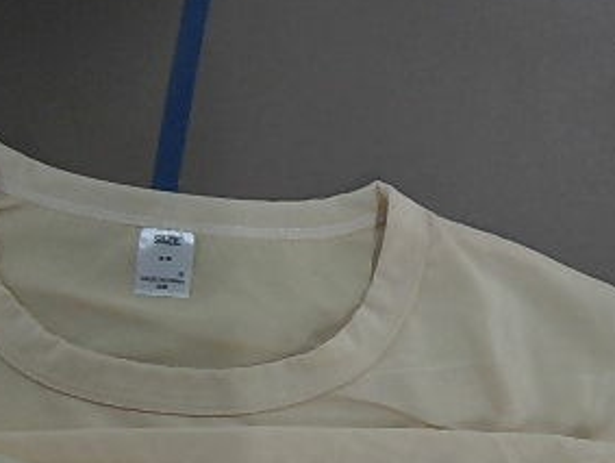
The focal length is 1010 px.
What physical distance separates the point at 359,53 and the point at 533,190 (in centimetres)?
9.2

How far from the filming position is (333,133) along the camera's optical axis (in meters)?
0.417

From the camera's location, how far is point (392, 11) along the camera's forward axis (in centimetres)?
43.1

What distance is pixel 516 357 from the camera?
39.7 centimetres

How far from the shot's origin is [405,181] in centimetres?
41.4

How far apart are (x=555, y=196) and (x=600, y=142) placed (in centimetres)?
3.2

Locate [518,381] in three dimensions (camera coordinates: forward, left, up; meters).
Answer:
(0.395, -0.084, -0.060)

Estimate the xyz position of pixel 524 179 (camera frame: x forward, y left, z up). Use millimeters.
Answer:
(415, -90, 22)

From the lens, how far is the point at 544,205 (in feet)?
1.352

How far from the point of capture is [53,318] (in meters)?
0.397

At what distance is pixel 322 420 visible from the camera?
1.283 ft

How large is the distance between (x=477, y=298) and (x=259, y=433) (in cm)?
10.0

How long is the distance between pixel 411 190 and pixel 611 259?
0.088 meters

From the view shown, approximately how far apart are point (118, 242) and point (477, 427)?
6.16 inches

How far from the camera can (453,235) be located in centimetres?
40.7

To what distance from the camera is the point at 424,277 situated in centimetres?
40.3

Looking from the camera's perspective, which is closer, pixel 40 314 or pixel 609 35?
pixel 40 314

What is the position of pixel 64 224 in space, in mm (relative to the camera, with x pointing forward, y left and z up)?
(406, 92, 2)

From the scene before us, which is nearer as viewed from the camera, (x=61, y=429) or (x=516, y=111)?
(x=61, y=429)

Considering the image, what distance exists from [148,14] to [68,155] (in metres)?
0.067
